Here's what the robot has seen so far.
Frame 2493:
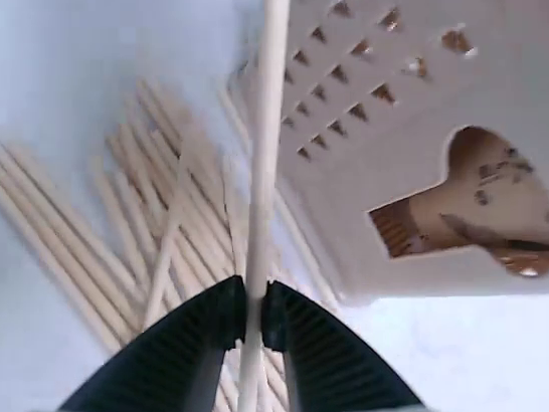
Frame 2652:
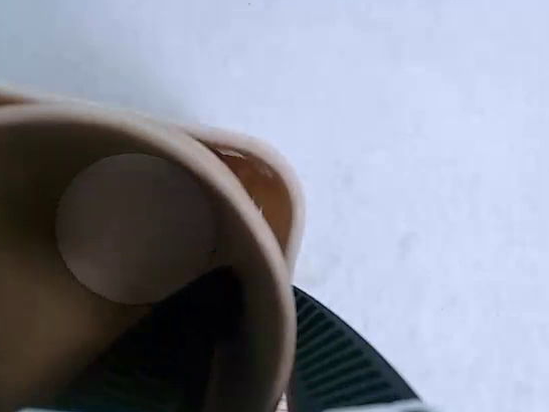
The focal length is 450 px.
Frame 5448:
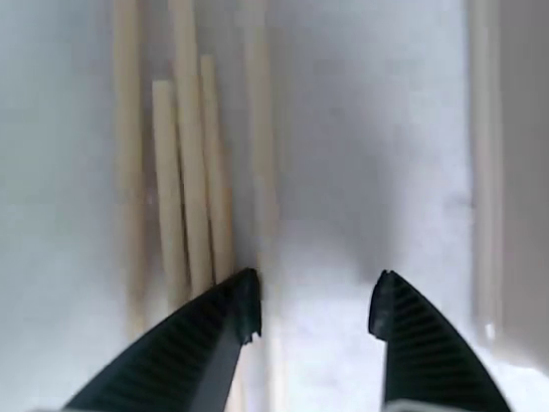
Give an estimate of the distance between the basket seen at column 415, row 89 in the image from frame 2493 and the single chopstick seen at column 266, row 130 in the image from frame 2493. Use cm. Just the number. 6
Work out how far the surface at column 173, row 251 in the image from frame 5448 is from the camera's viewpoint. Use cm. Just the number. 14
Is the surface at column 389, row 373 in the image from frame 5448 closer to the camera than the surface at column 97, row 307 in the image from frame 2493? Yes.
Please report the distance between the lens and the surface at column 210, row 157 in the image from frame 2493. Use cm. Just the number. 22
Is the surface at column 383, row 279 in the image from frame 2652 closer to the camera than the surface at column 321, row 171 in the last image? No.
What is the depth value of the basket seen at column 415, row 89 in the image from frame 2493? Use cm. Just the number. 14
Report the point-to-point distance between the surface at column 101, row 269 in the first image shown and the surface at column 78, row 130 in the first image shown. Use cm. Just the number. 6
